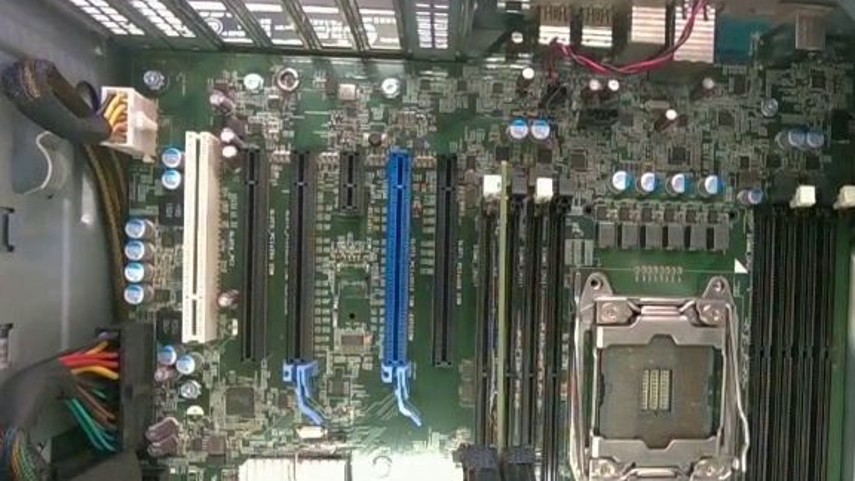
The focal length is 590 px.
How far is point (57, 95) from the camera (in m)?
0.190
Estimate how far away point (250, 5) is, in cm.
20.8
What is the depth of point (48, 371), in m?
0.193
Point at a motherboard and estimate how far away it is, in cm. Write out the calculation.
Location: (404, 263)
Opposite edges: (131, 315), (845, 304)
Span in the image = √((845 - 131)² + (315 - 304)²) = 714 px
Actual span ≈ 31.6 cm
Distance = focal length × actual span / span in the image = 590 × 31.6 / 714 = 26.1 cm
